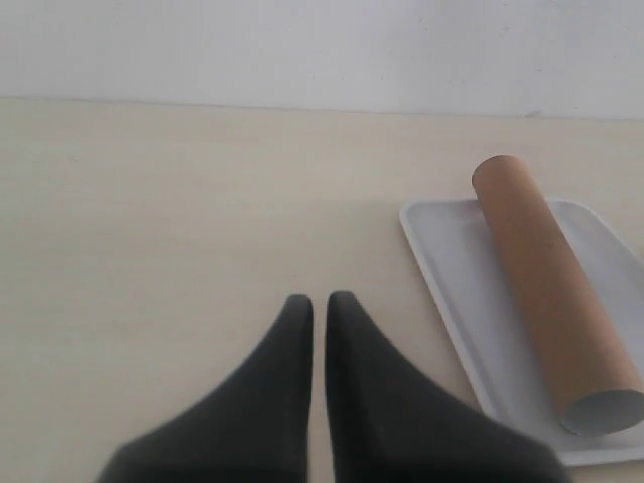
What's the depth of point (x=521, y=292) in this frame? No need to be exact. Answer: I'd say 14 in.
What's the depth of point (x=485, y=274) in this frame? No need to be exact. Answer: I'd say 16 in.
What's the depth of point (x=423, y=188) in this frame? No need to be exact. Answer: I'd say 21 in.
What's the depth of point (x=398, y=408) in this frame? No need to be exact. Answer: I'd say 3 in.
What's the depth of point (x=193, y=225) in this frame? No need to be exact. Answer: I'd say 17 in.
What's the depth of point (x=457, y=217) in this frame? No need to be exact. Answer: I'd say 19 in.
